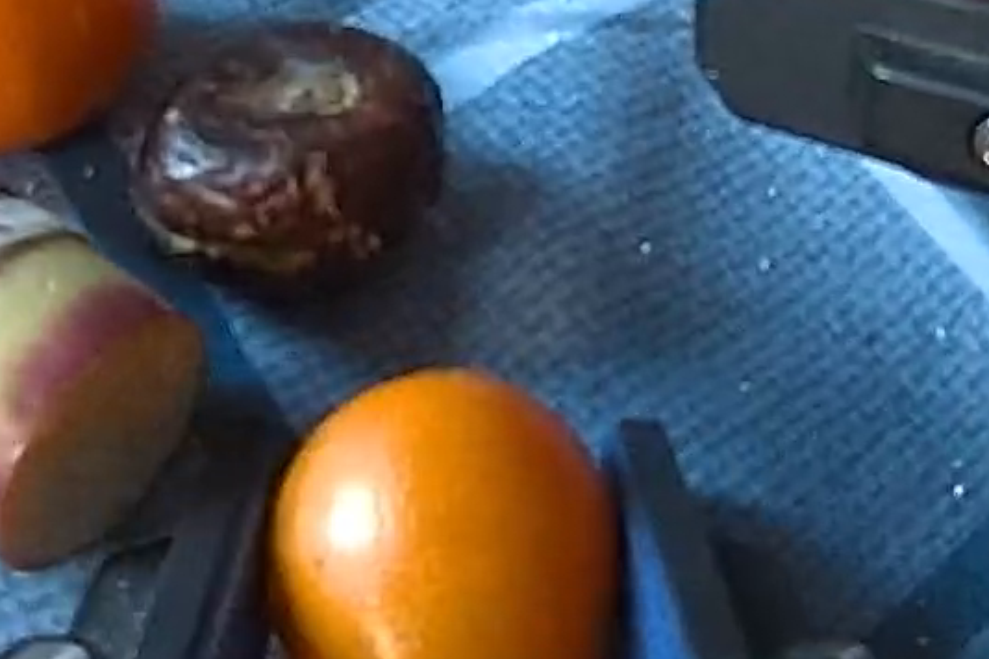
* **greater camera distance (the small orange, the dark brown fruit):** The dark brown fruit.
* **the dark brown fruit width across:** 36 mm.
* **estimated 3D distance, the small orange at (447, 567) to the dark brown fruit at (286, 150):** 56 mm.
